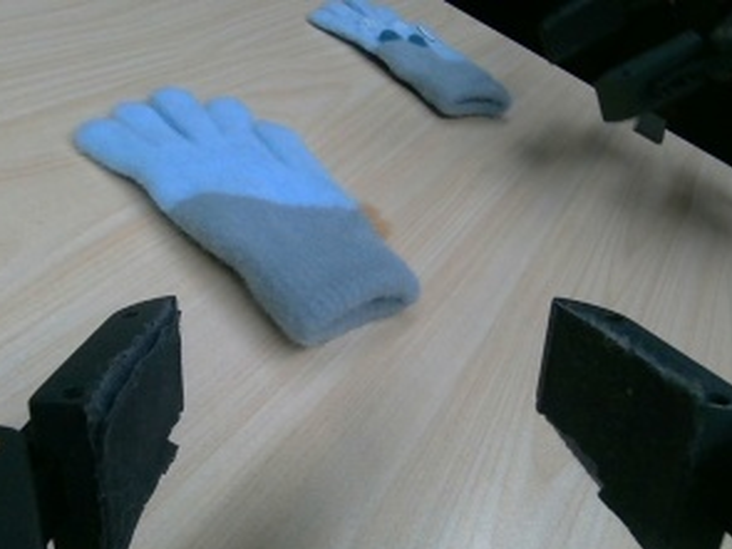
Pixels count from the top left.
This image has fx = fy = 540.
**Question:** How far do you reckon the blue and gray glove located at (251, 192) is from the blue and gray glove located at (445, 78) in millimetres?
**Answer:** I get 168 millimetres.

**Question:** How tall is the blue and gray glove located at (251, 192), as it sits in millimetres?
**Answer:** I'd say 18 millimetres.

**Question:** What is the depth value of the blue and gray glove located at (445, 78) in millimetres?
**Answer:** I'd say 302 millimetres.

